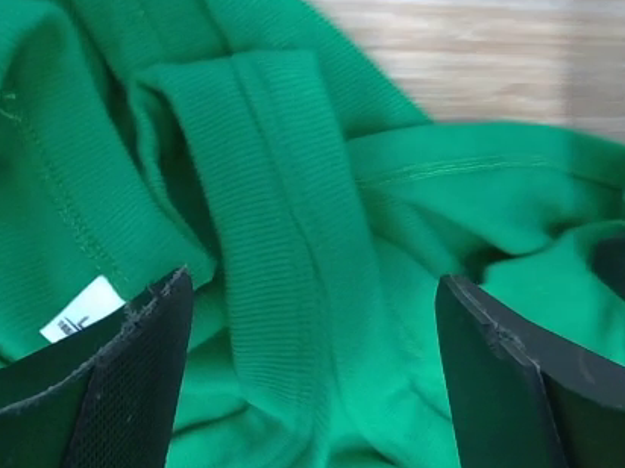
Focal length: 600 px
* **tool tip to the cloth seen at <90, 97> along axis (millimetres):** 49
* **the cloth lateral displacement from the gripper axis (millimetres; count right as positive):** -63
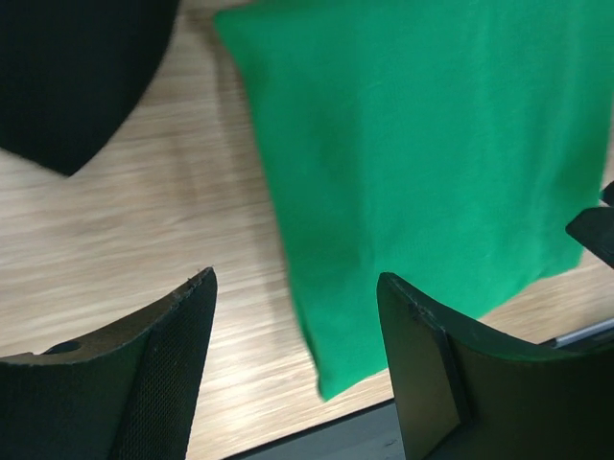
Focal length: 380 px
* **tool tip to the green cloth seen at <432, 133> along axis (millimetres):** 68
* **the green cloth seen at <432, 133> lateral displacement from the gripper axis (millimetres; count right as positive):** +63
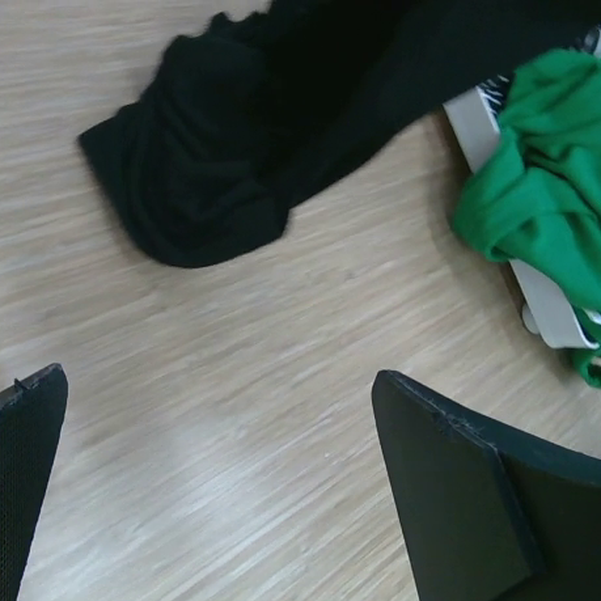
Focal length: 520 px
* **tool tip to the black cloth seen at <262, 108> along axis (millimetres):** 215
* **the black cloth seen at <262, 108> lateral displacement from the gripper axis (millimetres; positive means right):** +22
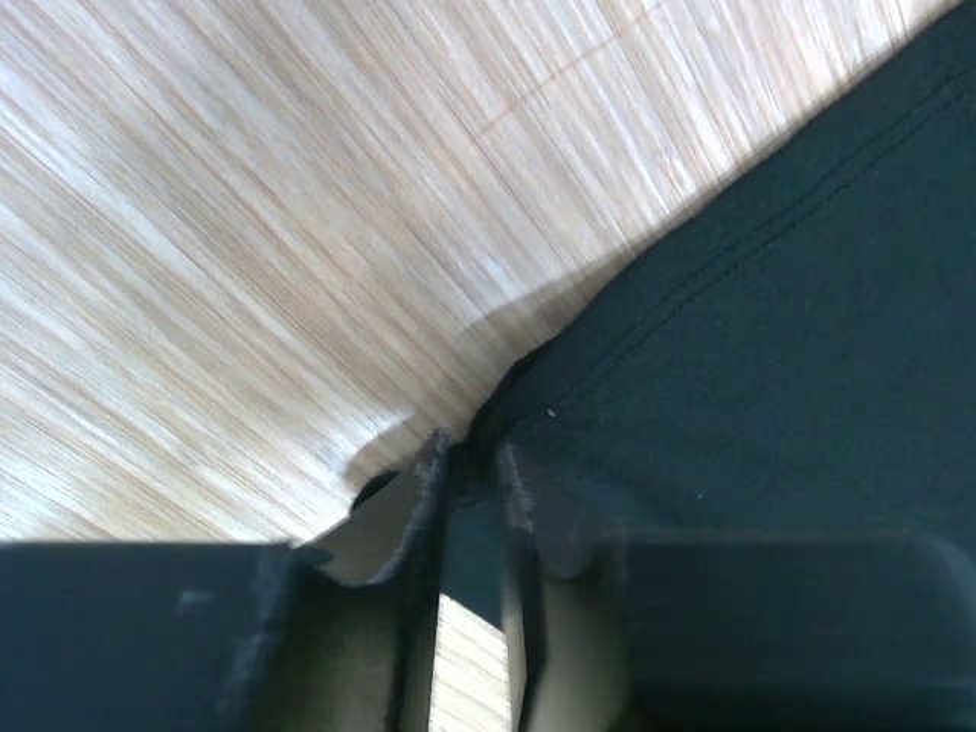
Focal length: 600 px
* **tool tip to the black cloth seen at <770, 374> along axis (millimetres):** 32
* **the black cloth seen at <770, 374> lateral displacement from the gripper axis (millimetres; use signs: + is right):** +88
